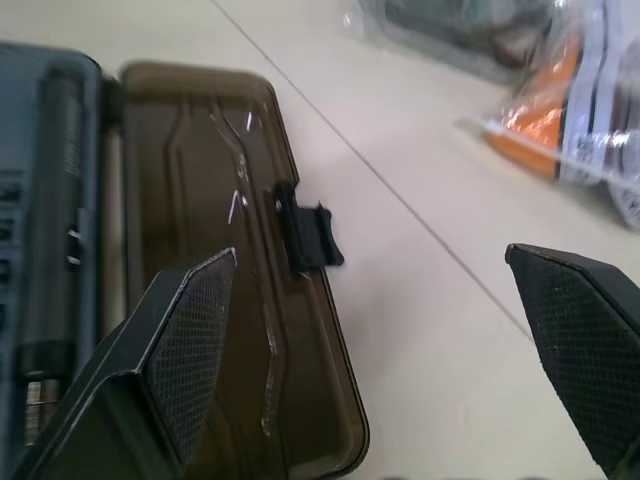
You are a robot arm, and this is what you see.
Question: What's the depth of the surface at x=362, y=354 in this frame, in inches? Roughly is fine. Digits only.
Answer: 7

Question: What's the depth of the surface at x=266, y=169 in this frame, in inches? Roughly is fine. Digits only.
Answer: 9

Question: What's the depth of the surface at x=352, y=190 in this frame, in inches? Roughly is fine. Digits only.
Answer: 9

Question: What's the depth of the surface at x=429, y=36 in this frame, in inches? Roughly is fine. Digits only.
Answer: 13

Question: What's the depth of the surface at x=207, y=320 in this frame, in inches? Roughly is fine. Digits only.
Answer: 3

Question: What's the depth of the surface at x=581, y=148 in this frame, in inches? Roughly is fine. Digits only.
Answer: 11

